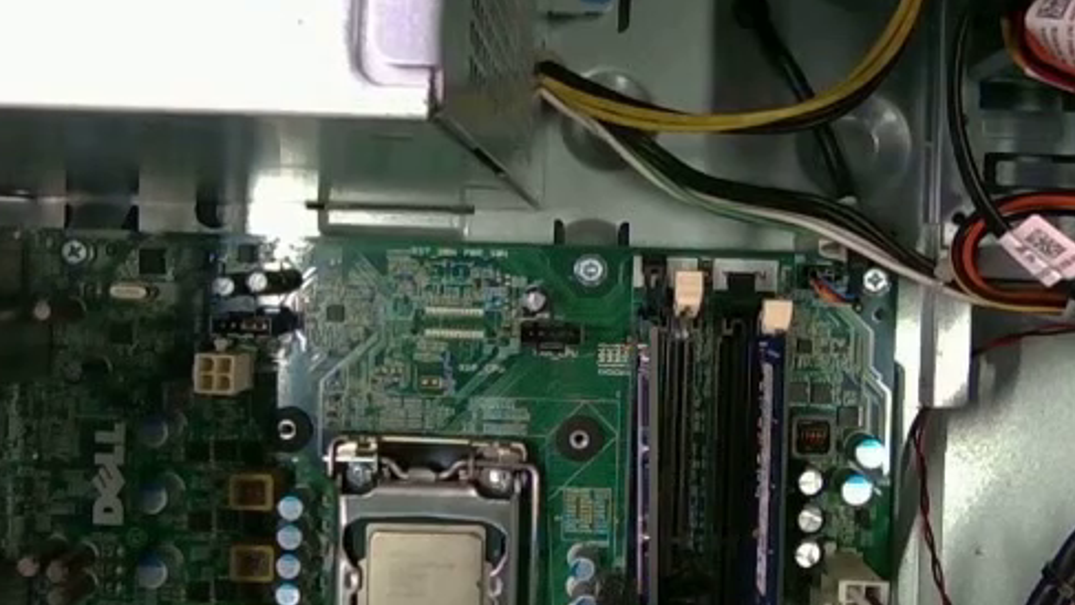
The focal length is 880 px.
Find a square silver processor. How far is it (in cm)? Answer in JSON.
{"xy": [424, 572], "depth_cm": 21.8}
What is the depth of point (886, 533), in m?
0.223
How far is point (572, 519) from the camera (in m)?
0.224
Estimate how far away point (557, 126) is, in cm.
23.3
